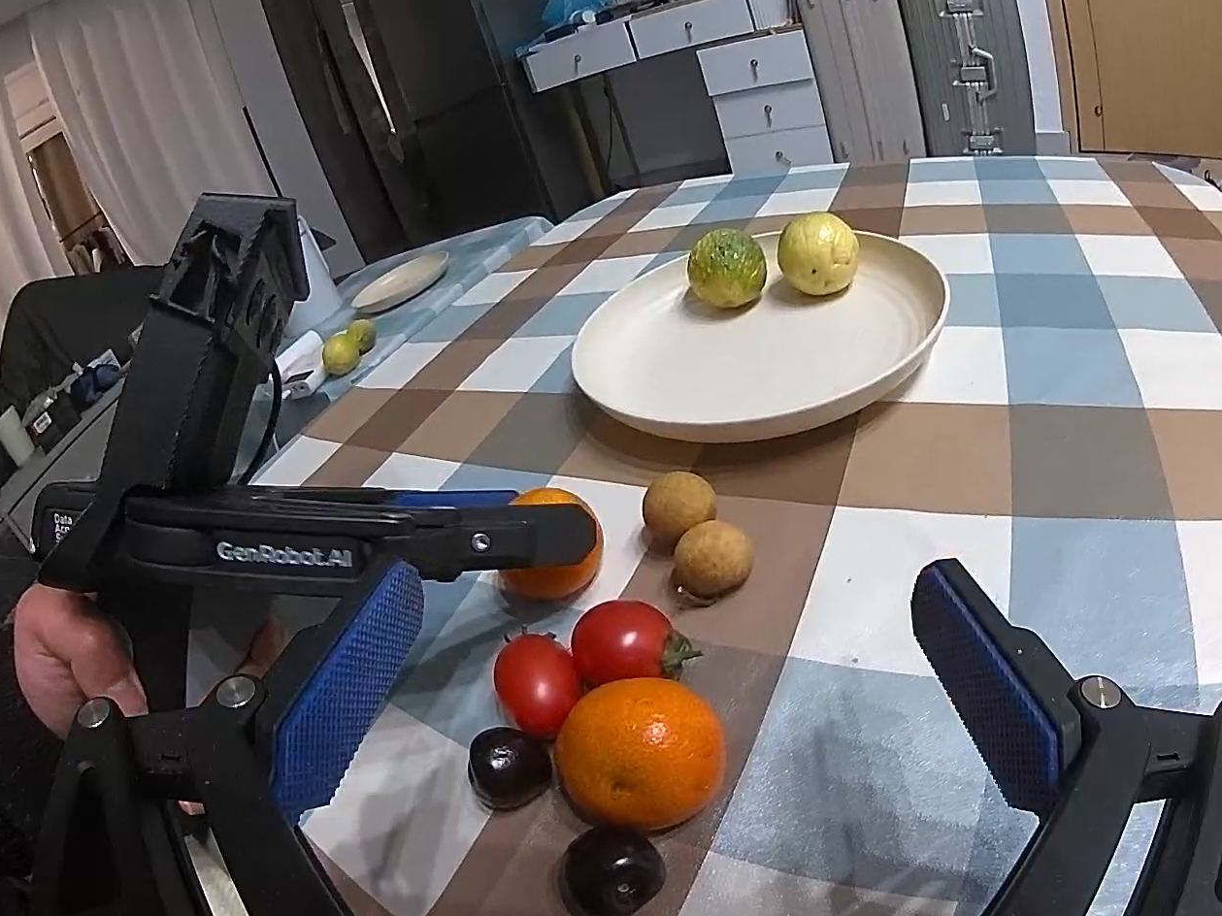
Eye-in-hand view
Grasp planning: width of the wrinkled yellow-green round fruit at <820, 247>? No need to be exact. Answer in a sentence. A gripper closing on the wrinkled yellow-green round fruit at <820, 247> needs an opening of about 5 cm.
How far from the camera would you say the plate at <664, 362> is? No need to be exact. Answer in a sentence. Seen from the camera, the plate at <664, 362> lies at a depth of 33 cm.
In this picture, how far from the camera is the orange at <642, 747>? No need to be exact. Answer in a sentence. Relative to the camera, the orange at <642, 747> sits at a depth of 12 cm.
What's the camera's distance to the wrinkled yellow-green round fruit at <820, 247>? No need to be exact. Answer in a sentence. From where the picture was taken, the wrinkled yellow-green round fruit at <820, 247> is about 32 cm away.
